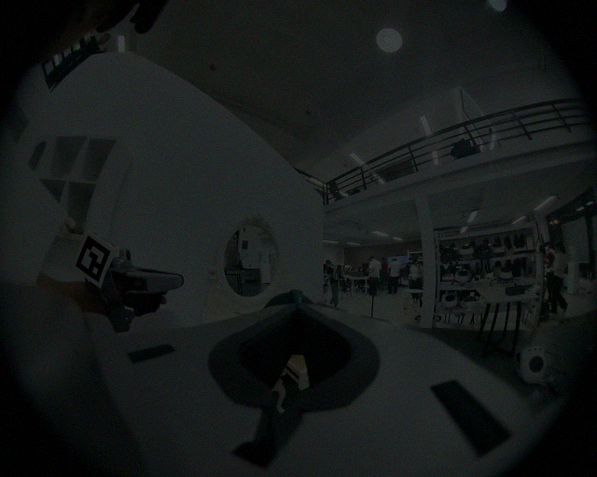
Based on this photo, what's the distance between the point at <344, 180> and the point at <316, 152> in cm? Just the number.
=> 190
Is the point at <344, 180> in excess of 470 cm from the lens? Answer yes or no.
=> No
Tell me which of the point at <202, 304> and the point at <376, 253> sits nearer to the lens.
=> point at <202, 304>
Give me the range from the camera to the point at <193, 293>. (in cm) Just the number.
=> 77
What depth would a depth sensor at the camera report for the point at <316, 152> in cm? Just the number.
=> 461
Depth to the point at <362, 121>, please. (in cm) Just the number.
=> 307
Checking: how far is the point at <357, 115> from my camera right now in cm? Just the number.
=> 307
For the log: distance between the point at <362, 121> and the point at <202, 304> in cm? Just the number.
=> 500
